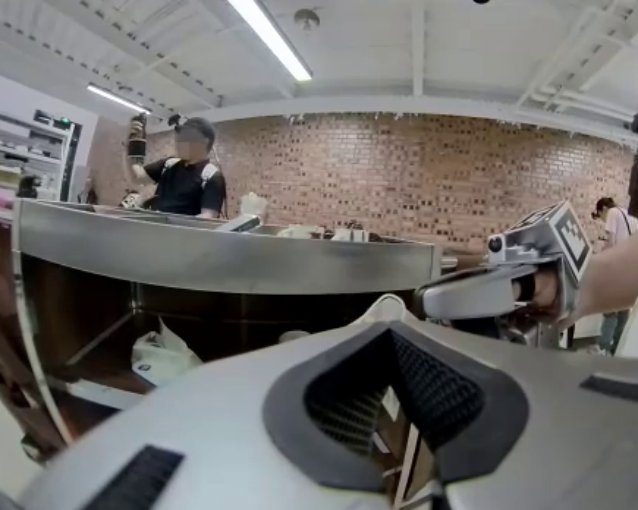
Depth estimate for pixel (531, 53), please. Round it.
Roughly 81cm.

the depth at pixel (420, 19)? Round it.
That's 91cm.

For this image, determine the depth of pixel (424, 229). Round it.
Somewhere near 203cm.

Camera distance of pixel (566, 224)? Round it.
12cm or so.

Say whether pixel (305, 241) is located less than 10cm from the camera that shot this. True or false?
false

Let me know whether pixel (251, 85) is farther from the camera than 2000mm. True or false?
true

